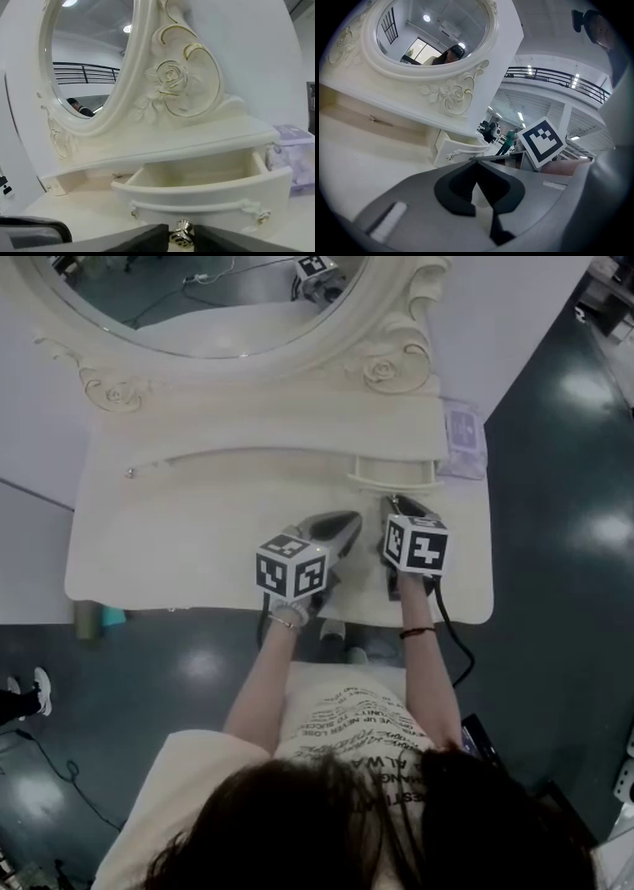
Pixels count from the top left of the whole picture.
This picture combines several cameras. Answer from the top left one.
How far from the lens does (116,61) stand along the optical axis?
19.176 feet

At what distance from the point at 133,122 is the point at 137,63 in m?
0.131

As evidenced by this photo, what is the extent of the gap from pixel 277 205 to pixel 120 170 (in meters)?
0.364

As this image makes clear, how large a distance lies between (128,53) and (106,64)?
622.4 centimetres

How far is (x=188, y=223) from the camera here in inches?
3.37

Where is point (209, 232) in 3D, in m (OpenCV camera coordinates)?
(0.036, 0.075, 0.065)

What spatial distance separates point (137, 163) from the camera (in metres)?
0.164

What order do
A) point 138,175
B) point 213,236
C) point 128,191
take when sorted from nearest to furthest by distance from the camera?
point 213,236
point 128,191
point 138,175

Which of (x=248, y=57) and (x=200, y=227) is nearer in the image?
(x=200, y=227)

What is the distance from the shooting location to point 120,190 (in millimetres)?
123

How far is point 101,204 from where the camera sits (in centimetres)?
24.3

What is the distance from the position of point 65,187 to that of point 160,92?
0.441 meters

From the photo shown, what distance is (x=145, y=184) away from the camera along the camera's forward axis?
16.2 centimetres

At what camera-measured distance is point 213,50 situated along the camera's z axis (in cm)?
22.8

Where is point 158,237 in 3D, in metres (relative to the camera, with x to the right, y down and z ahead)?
(-0.002, 0.081, 0.073)

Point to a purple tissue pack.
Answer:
(309, 163)

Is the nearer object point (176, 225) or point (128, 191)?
point (176, 225)

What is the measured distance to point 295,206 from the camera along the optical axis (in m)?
0.078
